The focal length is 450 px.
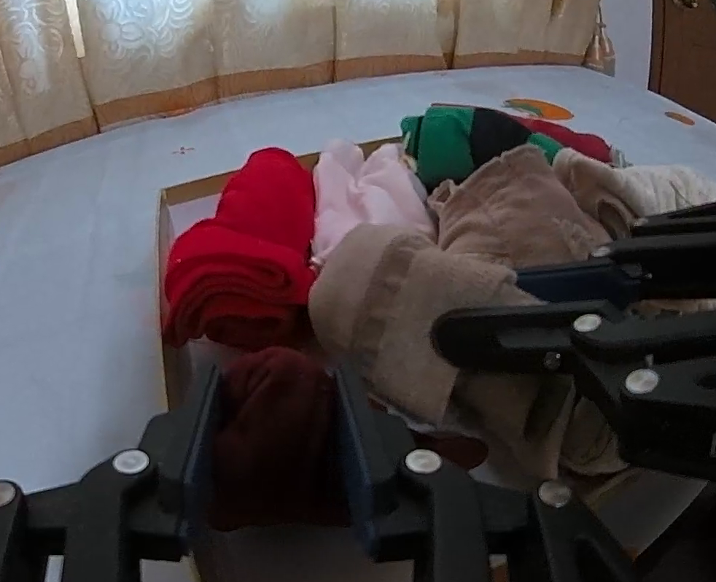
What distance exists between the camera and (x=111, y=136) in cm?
45.5

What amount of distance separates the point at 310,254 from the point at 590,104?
1.617 feet

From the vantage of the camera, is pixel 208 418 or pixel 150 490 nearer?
pixel 150 490

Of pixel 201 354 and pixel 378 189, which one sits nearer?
pixel 201 354

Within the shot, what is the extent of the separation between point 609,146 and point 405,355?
23.3cm

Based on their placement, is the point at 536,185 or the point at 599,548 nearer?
the point at 599,548

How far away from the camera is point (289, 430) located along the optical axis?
10.6 centimetres

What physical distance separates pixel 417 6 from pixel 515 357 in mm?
584

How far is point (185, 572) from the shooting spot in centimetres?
11.6

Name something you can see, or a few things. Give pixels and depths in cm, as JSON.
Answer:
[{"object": "dark maroon knit underwear roll", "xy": [278, 424], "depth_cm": 10.6}, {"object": "open cardboard drawer", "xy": [184, 351], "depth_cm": 17.6}, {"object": "counter", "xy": [52, 278], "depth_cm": 24.0}]

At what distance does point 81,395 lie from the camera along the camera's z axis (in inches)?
6.73

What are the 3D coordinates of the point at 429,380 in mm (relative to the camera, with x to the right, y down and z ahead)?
(23, 28, 136)

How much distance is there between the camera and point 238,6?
44.6cm

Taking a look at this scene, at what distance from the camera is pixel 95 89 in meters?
0.438

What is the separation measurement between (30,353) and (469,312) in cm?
21.6

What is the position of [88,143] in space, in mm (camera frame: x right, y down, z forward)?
(-324, -182, 451)

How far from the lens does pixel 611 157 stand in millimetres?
255

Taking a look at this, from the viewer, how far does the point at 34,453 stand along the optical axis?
5.66 inches
